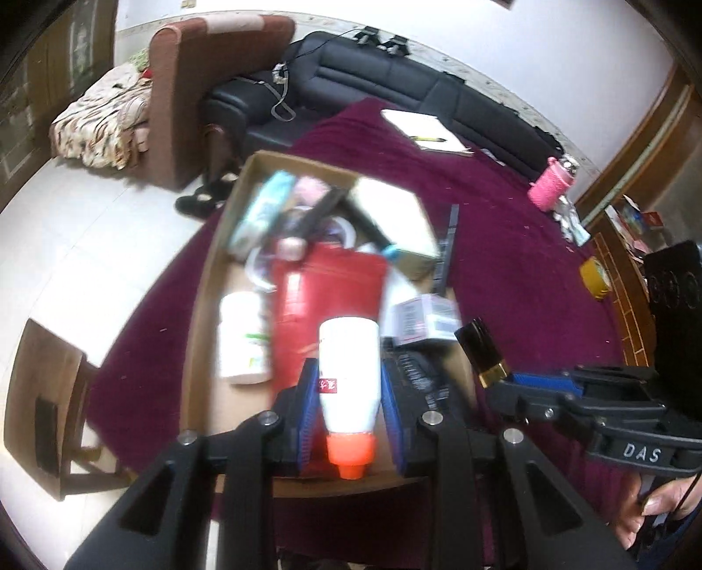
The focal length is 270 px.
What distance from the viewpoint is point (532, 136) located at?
1133 millimetres

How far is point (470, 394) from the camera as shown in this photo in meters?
0.196

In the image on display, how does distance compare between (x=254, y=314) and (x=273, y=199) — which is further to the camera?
(x=273, y=199)

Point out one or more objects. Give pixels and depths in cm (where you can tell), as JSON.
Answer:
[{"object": "maroon tablecloth", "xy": [518, 272], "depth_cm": 38.1}, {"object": "yellow tape roll", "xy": [595, 277]}]

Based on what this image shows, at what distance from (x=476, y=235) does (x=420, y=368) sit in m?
0.290

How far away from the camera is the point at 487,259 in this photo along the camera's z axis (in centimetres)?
36.4

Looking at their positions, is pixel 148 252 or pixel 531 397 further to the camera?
pixel 148 252

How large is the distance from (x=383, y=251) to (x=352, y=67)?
1.489m

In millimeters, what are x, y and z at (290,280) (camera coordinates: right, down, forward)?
(-37, -9, 165)

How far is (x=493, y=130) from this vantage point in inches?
46.66

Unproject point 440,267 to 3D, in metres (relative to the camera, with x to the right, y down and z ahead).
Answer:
(0.086, -0.027, 0.248)

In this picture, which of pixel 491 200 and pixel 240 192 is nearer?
pixel 240 192

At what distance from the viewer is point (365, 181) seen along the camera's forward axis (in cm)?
27.4

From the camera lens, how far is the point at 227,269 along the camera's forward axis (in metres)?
0.211

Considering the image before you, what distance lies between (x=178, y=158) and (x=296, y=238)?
53.55 inches

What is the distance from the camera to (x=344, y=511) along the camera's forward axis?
0.502ft

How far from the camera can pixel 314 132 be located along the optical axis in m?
0.397

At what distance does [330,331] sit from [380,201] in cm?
19.5
